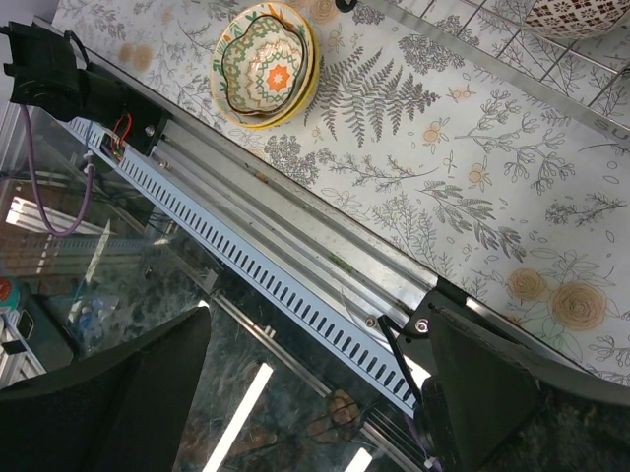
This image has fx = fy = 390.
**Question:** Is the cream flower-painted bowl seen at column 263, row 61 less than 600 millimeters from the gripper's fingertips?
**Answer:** yep

